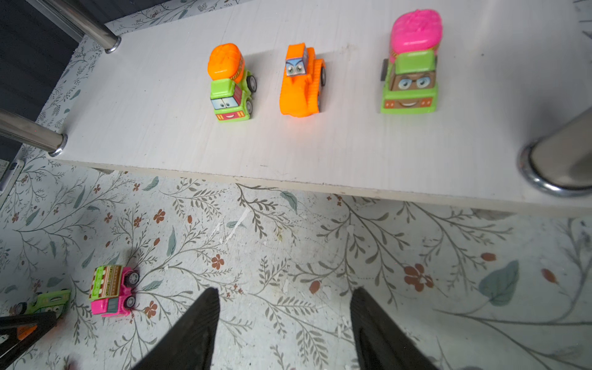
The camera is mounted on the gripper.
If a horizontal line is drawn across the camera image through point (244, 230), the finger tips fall below it.
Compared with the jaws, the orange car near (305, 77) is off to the right.
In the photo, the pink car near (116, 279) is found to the left of the gripper.
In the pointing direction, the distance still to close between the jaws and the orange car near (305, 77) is 10 cm.
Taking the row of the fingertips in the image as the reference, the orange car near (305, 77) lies above it.
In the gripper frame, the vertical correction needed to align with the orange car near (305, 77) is 8 cm up.
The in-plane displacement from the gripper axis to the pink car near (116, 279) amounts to 18 cm left and 10 cm down.
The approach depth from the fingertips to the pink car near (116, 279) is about 9 cm.
